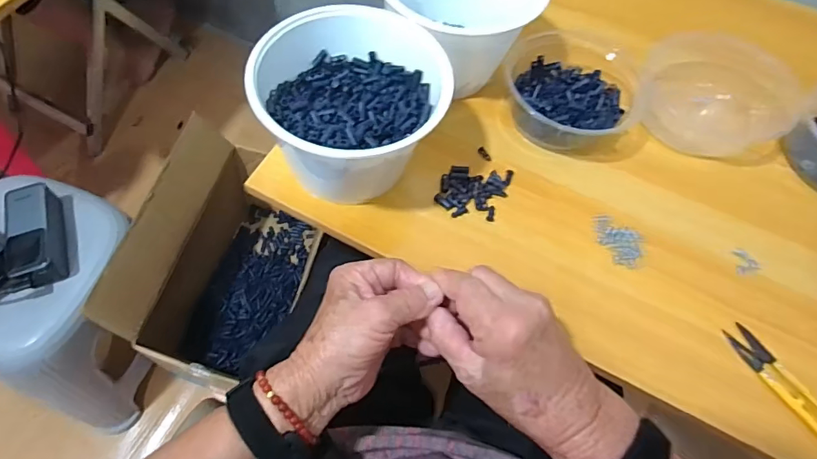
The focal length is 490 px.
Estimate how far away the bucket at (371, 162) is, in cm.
45.4
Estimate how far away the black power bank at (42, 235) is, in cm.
63.9
